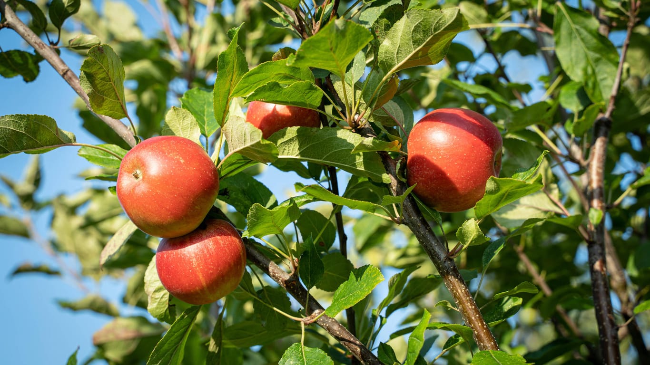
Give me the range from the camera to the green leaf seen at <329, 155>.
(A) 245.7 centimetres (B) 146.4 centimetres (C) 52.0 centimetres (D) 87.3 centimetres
(C) 52.0 centimetres
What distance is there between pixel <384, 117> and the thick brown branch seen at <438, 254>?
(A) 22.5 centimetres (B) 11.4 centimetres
(B) 11.4 centimetres
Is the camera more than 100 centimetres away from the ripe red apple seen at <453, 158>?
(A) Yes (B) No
(B) No
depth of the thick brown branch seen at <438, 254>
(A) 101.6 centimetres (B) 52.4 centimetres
(B) 52.4 centimetres
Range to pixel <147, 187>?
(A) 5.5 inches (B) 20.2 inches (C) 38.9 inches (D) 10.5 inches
(B) 20.2 inches
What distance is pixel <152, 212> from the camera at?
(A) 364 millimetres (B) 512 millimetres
(B) 512 millimetres
